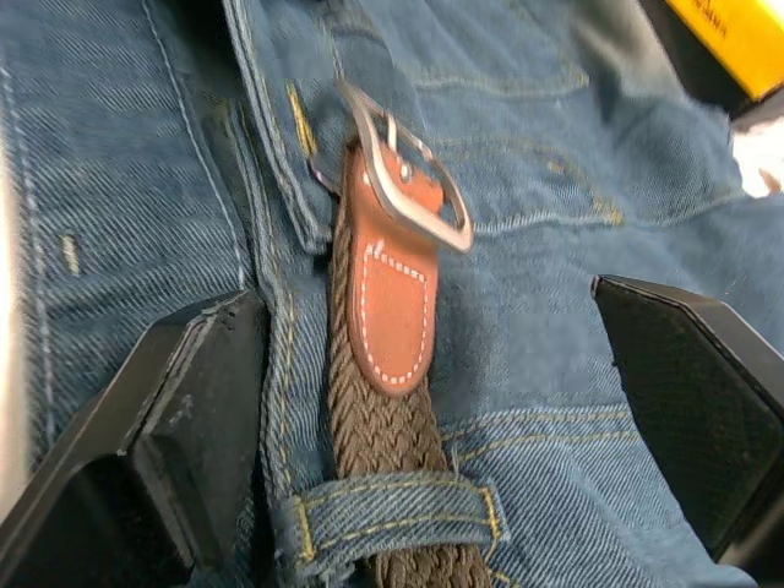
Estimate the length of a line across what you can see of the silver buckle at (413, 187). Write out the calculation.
Real size: about 4.2 cm
Opposite edges: (351, 112), (466, 250)
Apparent size = sqrt((466 - 351)^2 + (250 - 112)^2) = 180 px
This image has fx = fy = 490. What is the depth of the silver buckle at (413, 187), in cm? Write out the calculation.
Depth = focal length * real size / apparent size = 490 * 4.2 / 180 = 11.4 cm
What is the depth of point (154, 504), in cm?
5.9
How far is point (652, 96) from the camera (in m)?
0.27
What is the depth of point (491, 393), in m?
0.12
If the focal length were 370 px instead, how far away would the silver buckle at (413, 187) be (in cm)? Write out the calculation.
Depth = focal length * real size / apparent size = 370 * 4.2 / 180 = 8.6 cm
